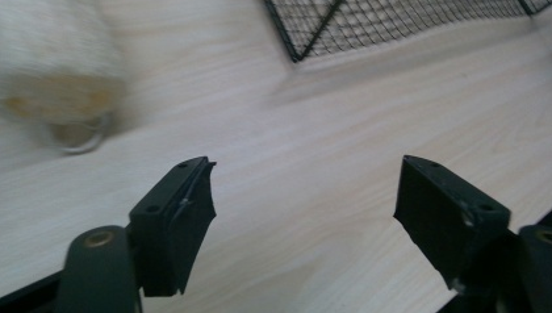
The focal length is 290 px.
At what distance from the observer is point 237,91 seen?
20.6 cm

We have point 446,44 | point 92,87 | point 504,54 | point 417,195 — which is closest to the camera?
point 417,195

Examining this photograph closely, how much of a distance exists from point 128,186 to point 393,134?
20.2cm

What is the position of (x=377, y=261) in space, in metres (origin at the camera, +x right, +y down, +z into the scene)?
(0.073, 0.075, 0.202)

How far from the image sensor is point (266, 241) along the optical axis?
18.2cm

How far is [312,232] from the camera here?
0.193 meters

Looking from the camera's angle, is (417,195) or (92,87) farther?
(92,87)

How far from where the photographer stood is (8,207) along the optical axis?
0.484 ft

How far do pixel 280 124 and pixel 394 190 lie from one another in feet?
0.341

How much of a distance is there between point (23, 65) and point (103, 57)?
31 mm

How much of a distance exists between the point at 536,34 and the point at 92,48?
0.479 metres

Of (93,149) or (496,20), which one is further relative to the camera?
(496,20)

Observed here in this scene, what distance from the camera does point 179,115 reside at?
18.8 cm

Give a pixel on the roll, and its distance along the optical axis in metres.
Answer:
(55, 71), 0.119 metres

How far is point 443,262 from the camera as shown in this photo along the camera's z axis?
0.076 meters

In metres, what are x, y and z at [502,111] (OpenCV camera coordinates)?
(0.235, -0.047, 0.292)

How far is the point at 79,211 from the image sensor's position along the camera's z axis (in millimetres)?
156

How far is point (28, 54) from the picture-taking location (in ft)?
0.374
